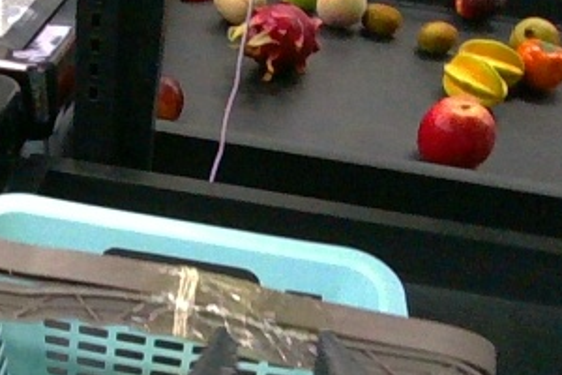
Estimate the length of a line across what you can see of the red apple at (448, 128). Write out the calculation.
Physical span ≈ 9.3 cm
Edge pixels: (420, 126), (495, 134)
Apparent span = √((495 − 420)² + (134 − 126)²) = 75 px
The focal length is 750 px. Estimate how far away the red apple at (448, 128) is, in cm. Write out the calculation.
Distance = focal length × physical span / apparent span = 750 × 9.3 / 75 = 93.0 cm
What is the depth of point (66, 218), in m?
0.492
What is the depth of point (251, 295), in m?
0.277
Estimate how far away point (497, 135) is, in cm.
106.7
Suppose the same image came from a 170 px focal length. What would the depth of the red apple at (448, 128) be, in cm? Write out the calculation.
Distance = focal length × physical span / apparent span = 170 × 9.3 / 75 = 21.1 cm
